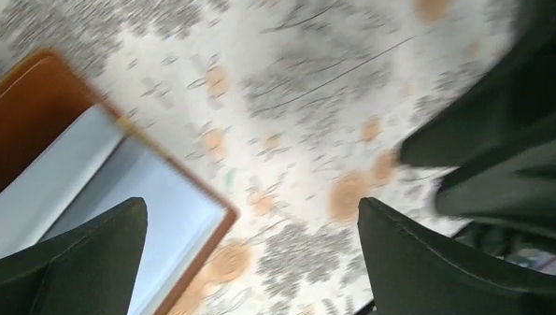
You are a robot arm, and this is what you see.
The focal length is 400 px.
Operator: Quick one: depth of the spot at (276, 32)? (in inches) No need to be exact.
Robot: 9 inches
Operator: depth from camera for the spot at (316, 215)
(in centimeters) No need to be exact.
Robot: 29 centimeters
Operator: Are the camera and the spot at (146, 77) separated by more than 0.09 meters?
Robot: yep
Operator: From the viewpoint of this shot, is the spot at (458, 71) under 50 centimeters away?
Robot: yep
